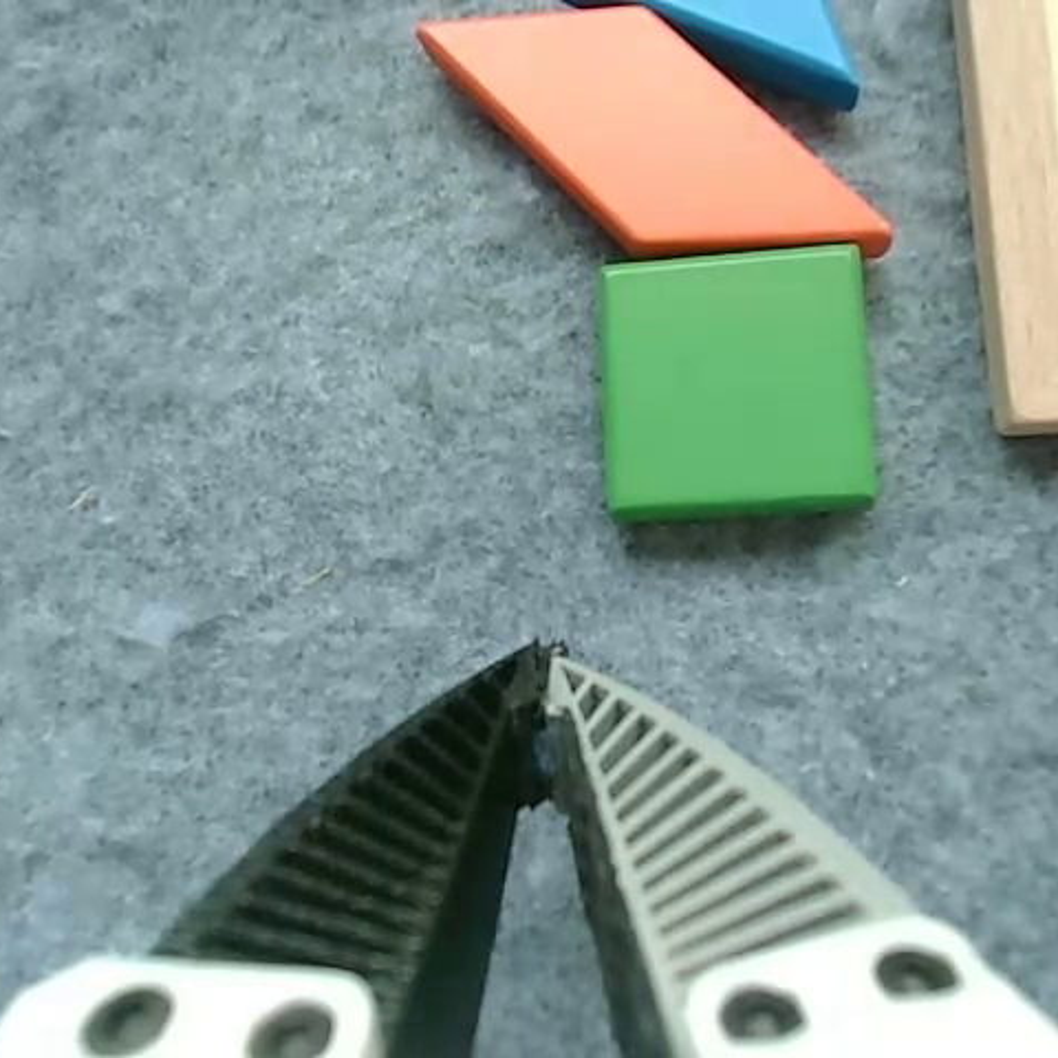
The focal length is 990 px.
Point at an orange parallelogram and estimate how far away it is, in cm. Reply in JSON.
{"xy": [653, 128], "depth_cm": 13.7}
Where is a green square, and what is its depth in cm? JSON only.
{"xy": [739, 382], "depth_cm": 13.0}
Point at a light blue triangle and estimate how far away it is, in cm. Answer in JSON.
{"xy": [774, 34], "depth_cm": 13.6}
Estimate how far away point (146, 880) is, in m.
0.145
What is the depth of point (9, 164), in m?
0.163
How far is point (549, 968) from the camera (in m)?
0.135
